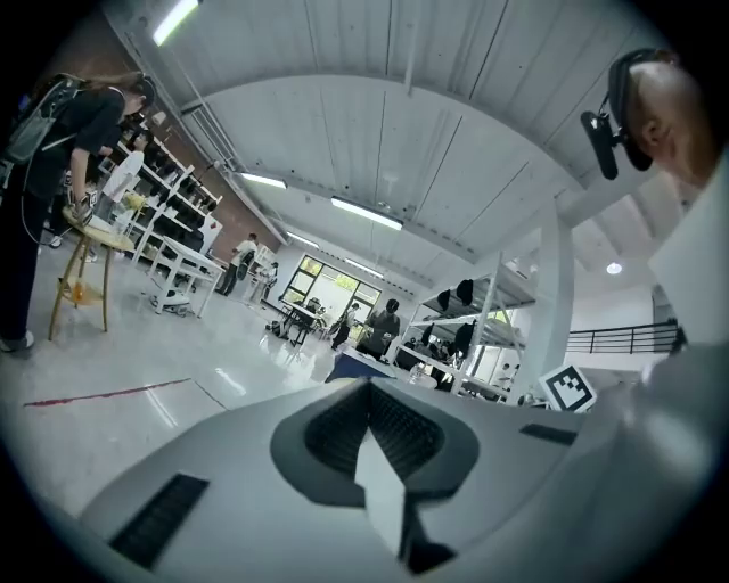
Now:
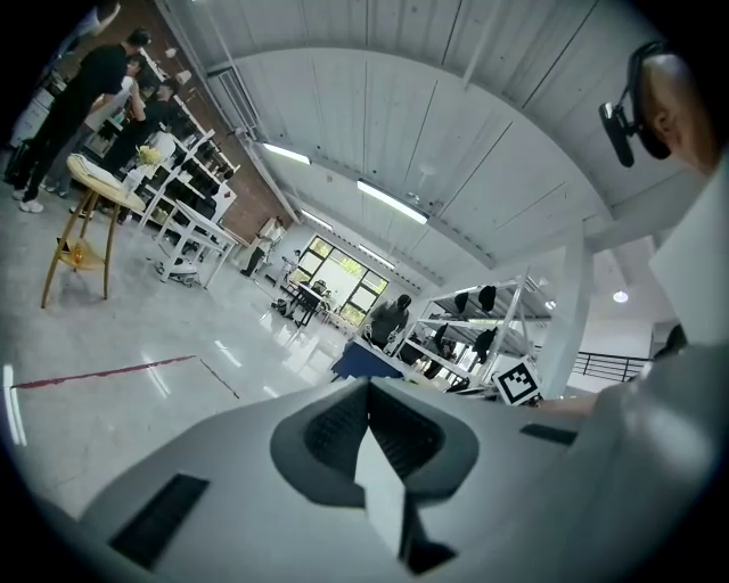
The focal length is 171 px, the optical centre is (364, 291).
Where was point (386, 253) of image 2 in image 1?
[373, 263]
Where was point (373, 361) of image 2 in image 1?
[365, 370]
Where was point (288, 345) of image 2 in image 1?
[287, 365]
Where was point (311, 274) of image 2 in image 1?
[304, 294]
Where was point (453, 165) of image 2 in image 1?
[417, 169]
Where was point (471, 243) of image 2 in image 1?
[450, 241]
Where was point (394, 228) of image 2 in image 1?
[376, 238]
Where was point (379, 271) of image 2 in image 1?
[371, 282]
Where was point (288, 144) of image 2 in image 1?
[264, 171]
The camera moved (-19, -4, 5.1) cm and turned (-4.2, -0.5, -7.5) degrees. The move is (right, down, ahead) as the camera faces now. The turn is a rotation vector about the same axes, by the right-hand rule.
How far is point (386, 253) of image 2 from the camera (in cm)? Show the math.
In image 1: (373, 263)
Lens distortion: small
With the camera's turn undone = (373, 263) rotated by (4.2, 0.5, 7.5) degrees = (379, 252)
Shift in x = 379 − 386 = -7 px, too small to triangulate
Depth ≈ 439.1 cm
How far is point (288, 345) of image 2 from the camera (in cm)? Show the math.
In image 1: (287, 365)
Lens distortion: too large to triangulate
Depth ≈ 224.9 cm
